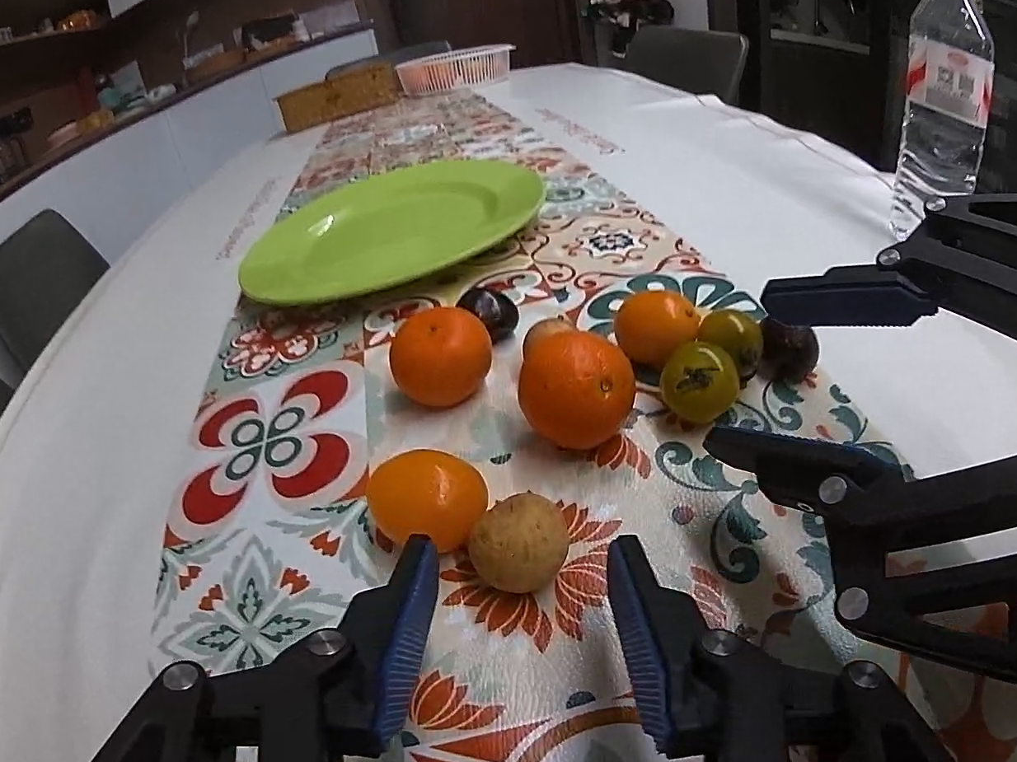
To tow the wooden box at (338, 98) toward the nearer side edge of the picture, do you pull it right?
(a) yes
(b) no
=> (b)
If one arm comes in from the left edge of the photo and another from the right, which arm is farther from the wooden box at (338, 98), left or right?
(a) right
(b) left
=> (a)
